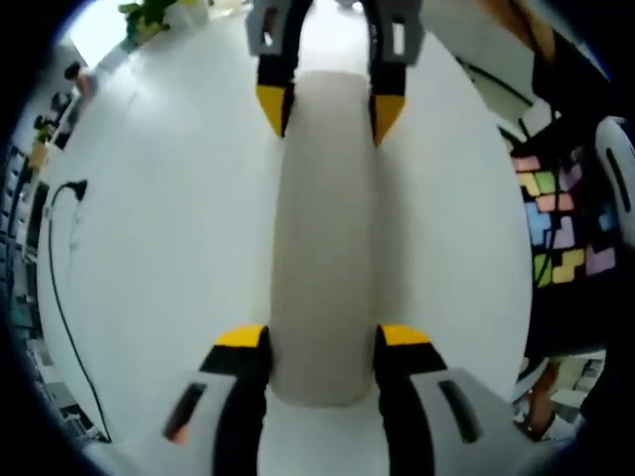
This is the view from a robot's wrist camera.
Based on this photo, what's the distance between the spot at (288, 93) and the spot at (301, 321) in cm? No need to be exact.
14 cm

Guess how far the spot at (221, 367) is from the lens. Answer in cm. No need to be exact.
6 cm

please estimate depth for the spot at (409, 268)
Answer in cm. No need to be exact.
13 cm

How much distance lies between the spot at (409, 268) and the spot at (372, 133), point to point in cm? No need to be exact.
10 cm

